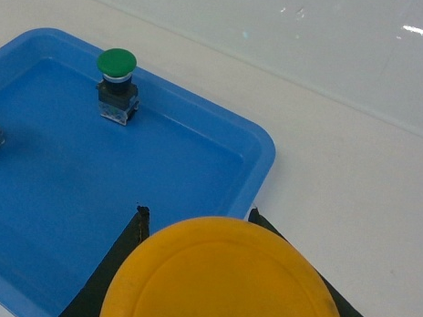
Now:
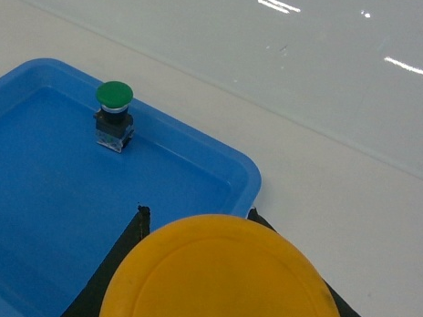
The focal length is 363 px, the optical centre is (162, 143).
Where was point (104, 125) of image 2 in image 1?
[107, 96]
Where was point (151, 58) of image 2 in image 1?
[158, 26]
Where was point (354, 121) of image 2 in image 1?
[375, 88]
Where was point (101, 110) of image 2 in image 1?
[104, 80]
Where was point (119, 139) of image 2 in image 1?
[124, 111]
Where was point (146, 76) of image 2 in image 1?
[152, 45]
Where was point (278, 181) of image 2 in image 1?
[293, 153]
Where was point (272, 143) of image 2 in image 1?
[286, 113]
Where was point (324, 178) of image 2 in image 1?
[342, 149]
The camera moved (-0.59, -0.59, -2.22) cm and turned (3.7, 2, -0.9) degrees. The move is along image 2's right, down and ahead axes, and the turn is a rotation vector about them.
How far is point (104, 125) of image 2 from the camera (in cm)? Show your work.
Match in image 1: (107, 96)
Lens distortion: small
Corrected for the turn = (107, 96) rotated by (-3.7, -2, 0.9) degrees = (95, 119)
Parallax in x = 95 − 104 = -9 px, too small to triangulate
Estimated depth ≈ 39.4 cm
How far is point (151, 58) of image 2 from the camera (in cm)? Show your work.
Match in image 1: (158, 26)
Lens distortion: small
Corrected for the turn = (158, 26) rotated by (-3.7, -2, 0.9) degrees = (147, 51)
Parallax in y = 51 − 58 = -7 px, too small to triangulate
Estimated depth ≈ 55.9 cm
